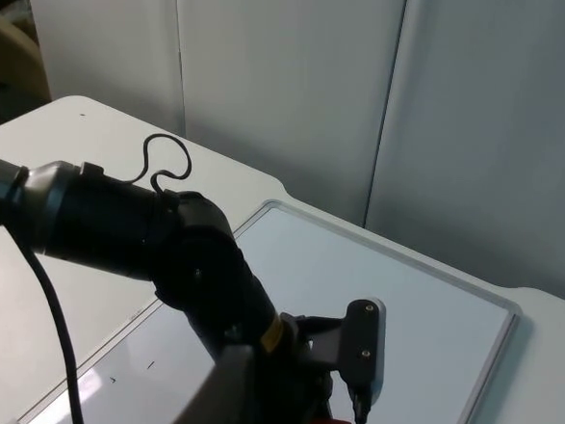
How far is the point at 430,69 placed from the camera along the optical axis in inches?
29.93

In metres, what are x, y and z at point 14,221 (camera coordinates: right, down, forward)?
(-0.140, 0.005, 0.308)

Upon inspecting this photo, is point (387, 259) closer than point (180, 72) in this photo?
Yes

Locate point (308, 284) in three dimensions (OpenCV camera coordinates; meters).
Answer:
(0.034, 0.095, 0.761)

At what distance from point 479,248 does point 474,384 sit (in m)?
0.251

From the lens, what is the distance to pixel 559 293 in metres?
0.811

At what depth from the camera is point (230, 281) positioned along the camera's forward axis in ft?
1.131

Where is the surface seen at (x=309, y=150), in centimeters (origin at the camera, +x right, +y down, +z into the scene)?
(4.3, -9.9, 95.0)

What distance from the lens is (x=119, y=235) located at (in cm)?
31.9

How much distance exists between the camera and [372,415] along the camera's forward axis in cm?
61.4

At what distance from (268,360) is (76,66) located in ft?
3.258

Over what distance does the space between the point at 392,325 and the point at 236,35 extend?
19.87 inches

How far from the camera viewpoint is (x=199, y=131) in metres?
1.084

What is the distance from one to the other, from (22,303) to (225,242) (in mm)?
480

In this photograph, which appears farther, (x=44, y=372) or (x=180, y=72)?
(x=180, y=72)

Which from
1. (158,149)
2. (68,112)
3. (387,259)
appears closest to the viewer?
(387,259)

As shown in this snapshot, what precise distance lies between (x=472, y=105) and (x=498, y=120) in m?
0.037

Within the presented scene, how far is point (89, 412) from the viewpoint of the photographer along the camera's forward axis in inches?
23.60

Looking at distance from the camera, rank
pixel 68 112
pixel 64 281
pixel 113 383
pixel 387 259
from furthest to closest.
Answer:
1. pixel 68 112
2. pixel 387 259
3. pixel 64 281
4. pixel 113 383

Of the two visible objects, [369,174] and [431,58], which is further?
[369,174]

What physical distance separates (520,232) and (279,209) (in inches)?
13.30

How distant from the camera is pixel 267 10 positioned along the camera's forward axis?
0.864 m

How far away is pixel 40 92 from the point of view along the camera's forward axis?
1846 millimetres
